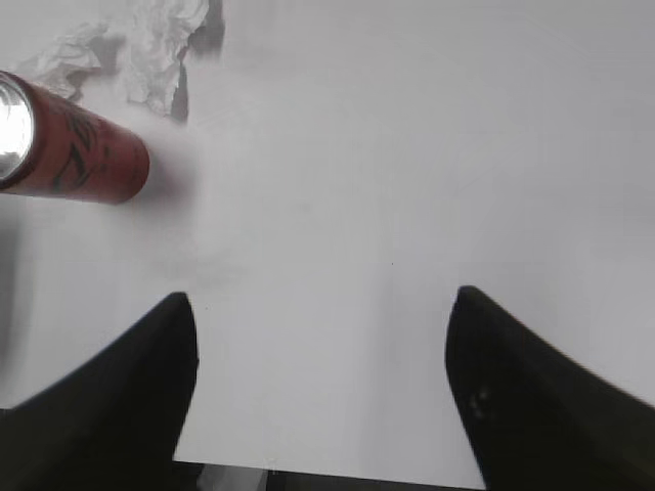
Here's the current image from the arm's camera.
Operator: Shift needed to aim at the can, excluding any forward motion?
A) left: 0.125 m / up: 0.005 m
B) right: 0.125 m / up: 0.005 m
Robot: A
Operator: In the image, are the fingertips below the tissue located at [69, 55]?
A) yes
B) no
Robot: A
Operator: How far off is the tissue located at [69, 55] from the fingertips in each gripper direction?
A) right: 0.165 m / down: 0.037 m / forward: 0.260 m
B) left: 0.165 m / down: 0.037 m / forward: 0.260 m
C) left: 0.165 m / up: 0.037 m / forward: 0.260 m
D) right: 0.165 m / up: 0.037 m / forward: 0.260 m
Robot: C
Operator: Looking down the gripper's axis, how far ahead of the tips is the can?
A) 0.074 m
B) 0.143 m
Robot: B
